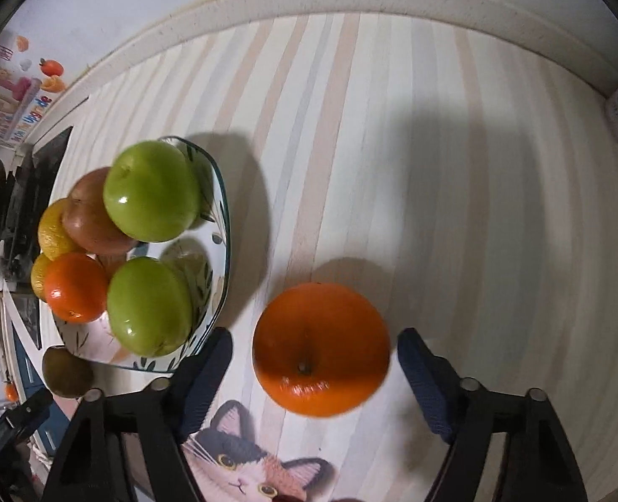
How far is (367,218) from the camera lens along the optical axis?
5.50 inches

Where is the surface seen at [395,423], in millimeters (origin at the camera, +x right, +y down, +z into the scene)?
(51, 100, 122)

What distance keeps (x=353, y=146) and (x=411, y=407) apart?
0.157m

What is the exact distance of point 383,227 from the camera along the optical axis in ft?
0.449

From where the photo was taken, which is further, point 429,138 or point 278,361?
point 429,138

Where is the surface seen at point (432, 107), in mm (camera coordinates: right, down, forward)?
(79, -93, 136)

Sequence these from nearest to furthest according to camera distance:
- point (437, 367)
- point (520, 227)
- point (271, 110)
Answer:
point (437, 367) → point (520, 227) → point (271, 110)

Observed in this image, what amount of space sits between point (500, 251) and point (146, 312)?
0.191m

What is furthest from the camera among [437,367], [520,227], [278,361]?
[520,227]

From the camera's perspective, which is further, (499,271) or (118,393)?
(118,393)

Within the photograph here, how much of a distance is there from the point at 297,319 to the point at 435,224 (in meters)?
0.090

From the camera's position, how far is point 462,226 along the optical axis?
12.6cm

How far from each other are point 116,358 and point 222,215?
0.478 feet

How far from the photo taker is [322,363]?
0.090m

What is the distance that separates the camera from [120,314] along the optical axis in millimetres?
106

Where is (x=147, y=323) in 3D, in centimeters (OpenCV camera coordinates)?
(-8.0, 3.5, 10.8)

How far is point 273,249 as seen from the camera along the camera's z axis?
0.151 m

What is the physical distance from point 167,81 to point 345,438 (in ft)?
1.151

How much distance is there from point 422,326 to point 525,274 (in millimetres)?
72

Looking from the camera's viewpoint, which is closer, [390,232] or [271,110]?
[390,232]

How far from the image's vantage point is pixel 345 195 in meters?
0.144

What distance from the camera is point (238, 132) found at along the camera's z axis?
0.168 meters

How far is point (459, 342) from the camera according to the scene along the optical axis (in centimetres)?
11.9
